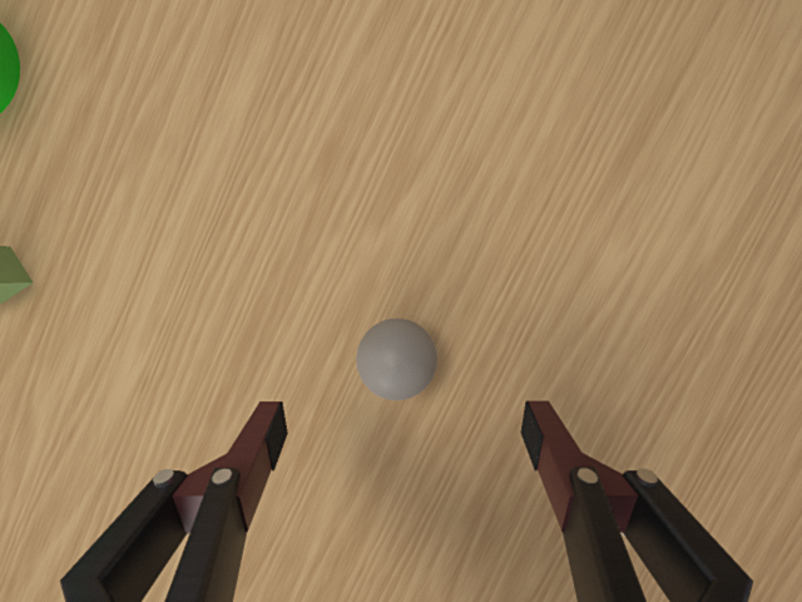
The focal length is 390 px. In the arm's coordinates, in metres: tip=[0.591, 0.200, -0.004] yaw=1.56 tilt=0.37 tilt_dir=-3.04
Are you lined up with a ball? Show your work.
Ball: at (396, 359)
Spot straight below the gripper: (407, 383)
Gap right in the image: about -0.004 m
Gap up in the image: about 0.011 m
Image right, in the arm's axes = (cos(yaw), sin(yaw)) = (cos(1.56), sin(1.56)) = (0.011, 1.000)
Image up, in the arm's axes = (-sin(yaw), cos(yaw)) = (-1.000, 0.011)
Move = gap right * image right + gap up * image up = -0.004 * (0.011, 1.000) + 0.011 * (-1.000, 0.011) = (-0.011, -0.004) m
Target = tip + move = (0.591, 0.200) + (-0.011, -0.004) = (0.580, 0.196) m
Distance to move = sqrt((-0.011)^2 + (-0.004)^2) = 0.012 m
Lined up (within 0.02 m)? 0.012 < 0.02, so yes
